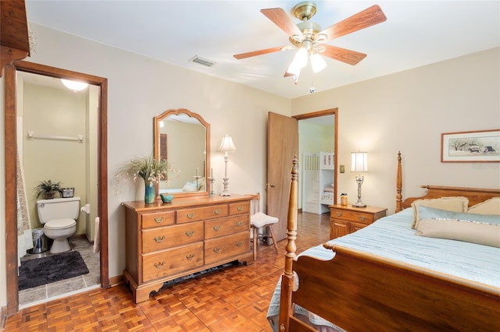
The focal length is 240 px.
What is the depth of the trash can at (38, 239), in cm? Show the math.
Endpoints: (37, 228), (37, 254)
True size ~ 37.3 cm
Size in the image = 254 - 228 = 26 px
Depth = focal length * true size / size in the image = 240 * 37.3 / 26 = 344.3 cm
